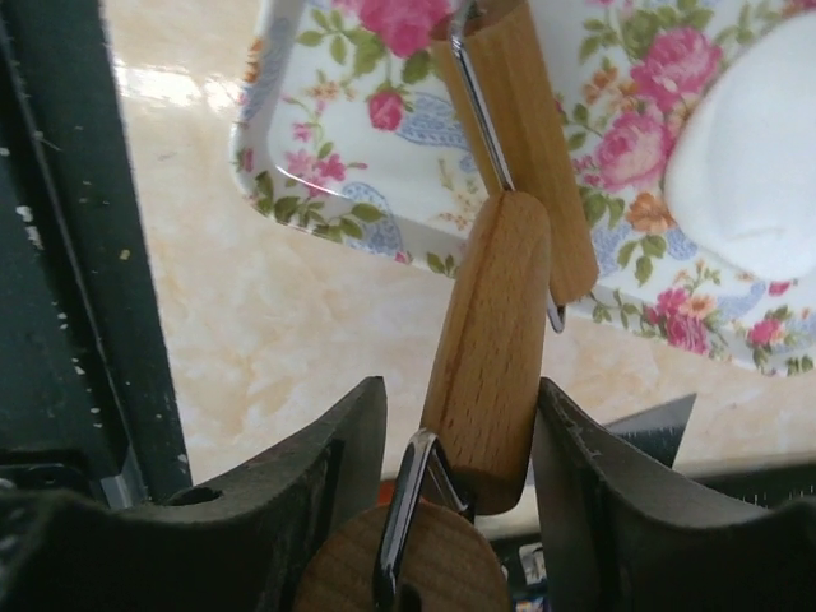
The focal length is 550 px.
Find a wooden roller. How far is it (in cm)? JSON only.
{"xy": [488, 357], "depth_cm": 12.8}
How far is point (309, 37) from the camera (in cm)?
17.0
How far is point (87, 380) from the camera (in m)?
0.238
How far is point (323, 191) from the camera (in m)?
0.200
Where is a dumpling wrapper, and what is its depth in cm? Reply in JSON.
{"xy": [796, 134], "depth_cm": 21.0}
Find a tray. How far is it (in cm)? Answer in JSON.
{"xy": [353, 165], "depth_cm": 19.7}
